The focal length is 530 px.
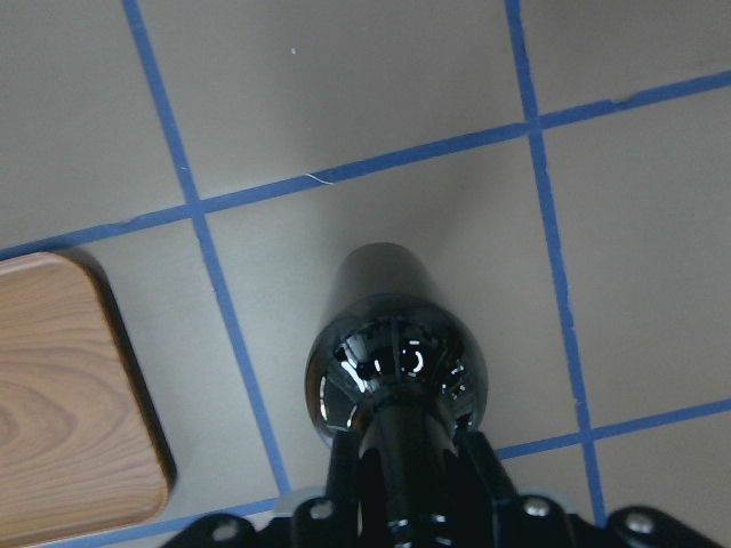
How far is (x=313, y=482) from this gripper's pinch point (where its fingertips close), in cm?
31.4

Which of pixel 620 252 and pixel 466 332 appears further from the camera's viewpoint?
pixel 620 252

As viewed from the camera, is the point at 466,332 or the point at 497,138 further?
the point at 497,138

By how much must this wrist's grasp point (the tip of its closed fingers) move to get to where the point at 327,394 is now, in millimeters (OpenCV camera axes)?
(-27, -15, 27)

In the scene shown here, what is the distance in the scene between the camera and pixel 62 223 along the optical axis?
0.401 metres

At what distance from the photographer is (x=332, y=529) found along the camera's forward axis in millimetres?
107

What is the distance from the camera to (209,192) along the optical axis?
39.4 cm

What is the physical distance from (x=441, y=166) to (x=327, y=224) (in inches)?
3.73

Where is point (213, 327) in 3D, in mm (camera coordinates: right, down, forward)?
(-124, 43, 417)

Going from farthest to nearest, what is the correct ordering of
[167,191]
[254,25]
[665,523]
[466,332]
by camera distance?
[167,191] > [254,25] > [466,332] > [665,523]

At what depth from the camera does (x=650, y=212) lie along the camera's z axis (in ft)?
1.280

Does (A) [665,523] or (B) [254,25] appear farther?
(B) [254,25]

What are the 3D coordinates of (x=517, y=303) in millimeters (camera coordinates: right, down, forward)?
(114, 23, 408)

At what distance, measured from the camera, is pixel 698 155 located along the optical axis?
0.380m

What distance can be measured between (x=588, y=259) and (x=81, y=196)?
1.262 ft

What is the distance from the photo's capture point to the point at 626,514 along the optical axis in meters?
0.108

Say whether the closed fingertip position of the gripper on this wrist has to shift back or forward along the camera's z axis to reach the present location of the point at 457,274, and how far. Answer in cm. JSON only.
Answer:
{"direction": "forward", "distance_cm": 24.4}

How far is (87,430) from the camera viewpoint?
438 mm

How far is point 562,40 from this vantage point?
36.5cm

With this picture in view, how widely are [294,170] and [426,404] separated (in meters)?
0.262

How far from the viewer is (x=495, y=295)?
0.407 metres

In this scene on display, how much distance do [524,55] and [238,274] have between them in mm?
262

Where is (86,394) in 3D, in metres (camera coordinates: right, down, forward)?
(-0.232, 0.099, 0.430)

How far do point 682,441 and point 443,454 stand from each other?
1.256ft

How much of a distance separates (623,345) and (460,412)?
0.281m

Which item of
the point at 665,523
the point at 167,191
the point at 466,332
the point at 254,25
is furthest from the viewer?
the point at 167,191

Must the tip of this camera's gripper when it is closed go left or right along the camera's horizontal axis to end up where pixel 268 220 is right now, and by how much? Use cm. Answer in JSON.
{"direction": "left", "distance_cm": 8.8}
